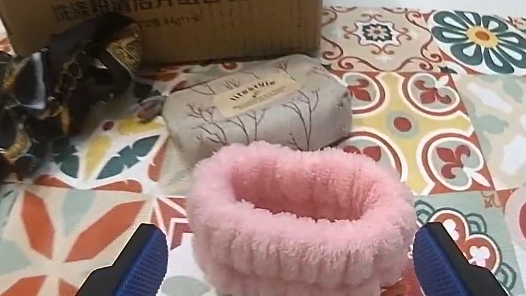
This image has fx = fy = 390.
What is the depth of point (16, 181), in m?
0.199
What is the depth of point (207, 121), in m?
0.204
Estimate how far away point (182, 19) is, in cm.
24.0
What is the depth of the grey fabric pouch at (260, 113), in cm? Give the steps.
True size ≈ 9.7 cm
Edge pixels: (171, 136), (348, 91)
Size in pixels = √((348 − 171)² + (136 − 91)²) = 183 px
Depth = focal length × true size / size in pixels = 390 × 9.7 / 183 = 20.7 cm
